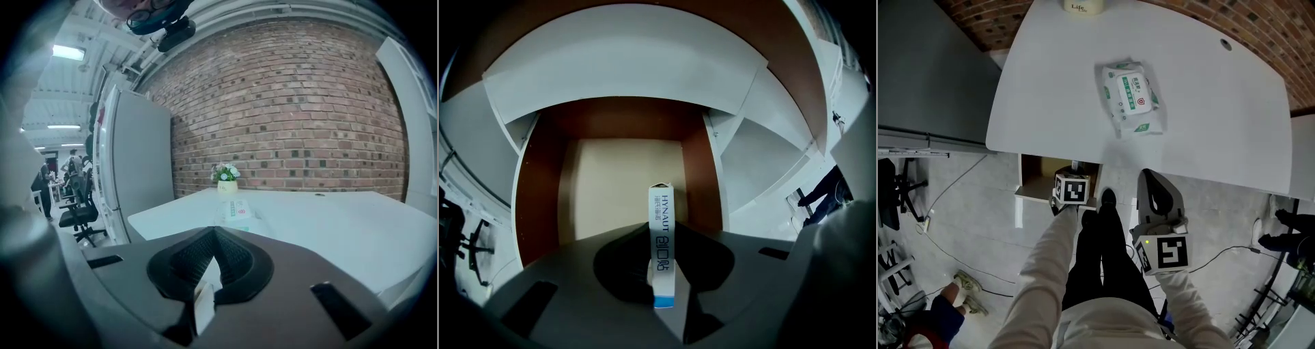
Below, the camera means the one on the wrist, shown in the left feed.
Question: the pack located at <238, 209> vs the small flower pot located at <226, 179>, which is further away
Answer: the small flower pot

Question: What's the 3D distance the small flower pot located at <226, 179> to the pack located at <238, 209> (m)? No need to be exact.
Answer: 0.33m

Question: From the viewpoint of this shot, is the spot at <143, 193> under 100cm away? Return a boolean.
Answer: true

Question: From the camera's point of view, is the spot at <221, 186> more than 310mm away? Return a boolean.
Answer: true

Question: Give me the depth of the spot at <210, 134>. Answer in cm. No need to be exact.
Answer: 75cm

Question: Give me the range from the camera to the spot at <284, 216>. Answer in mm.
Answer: 292mm

